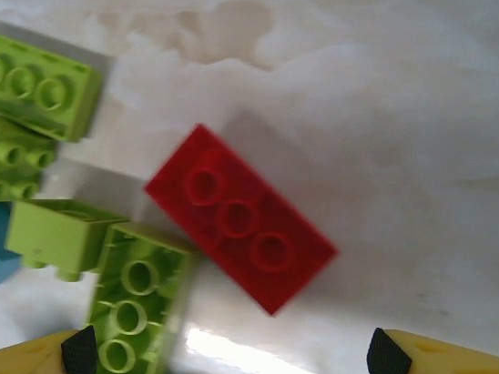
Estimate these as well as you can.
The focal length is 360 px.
Q: Would turning the camera right swing it toward or away from the overturned lime lego @ (137, 309)?
A: Away from
Q: Sweeping your eyes across the image from left to right, which do you reach first, the overturned lime lego @ (137, 309) or the red lego @ (241, 217)?
A: The overturned lime lego
Q: If the items were listed from top to bottom as they appear in the image, would the red lego @ (241, 217) come after the overturned lime lego @ (137, 309)?
A: No
Q: If a scanner read this picture from top to bottom, which of the overturned lime lego @ (137, 309) or the red lego @ (241, 217) would get scanned first?
A: The red lego
